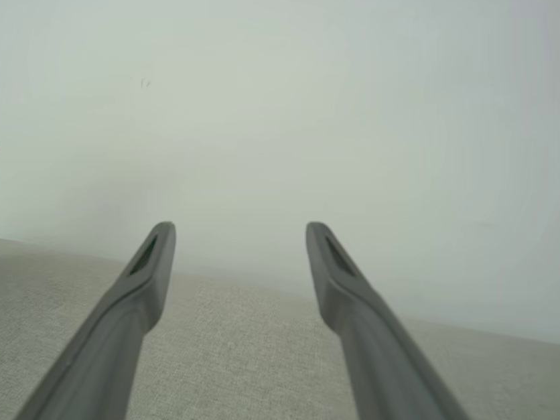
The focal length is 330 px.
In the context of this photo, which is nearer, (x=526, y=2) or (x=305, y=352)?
(x=305, y=352)

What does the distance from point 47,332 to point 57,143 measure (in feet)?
1.53

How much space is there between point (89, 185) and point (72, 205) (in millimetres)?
71

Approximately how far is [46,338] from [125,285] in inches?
10.98

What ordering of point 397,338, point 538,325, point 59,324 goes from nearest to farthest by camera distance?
point 397,338 → point 59,324 → point 538,325

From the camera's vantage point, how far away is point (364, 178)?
514mm

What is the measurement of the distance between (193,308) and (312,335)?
12.9 centimetres

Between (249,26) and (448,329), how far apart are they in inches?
18.67

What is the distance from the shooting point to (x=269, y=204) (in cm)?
55.3

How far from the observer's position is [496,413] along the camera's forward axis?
0.26 meters

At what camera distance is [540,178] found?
47.4cm

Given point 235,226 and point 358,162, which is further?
point 235,226

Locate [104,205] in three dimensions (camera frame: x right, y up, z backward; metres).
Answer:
(-0.356, 0.009, -0.618)

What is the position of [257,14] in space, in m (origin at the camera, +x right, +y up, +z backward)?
(-0.033, 0.287, -0.473)

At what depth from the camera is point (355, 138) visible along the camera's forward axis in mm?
500

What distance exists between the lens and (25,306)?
1.018 ft

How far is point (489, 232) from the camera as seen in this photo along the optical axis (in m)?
0.51

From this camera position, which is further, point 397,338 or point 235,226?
point 235,226

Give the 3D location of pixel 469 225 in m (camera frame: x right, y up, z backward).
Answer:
(0.274, -0.022, -0.507)

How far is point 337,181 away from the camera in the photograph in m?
0.52

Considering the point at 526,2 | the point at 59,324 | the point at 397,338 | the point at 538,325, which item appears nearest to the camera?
the point at 397,338

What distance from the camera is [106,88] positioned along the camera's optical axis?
54.6cm

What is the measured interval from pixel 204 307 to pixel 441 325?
260 mm
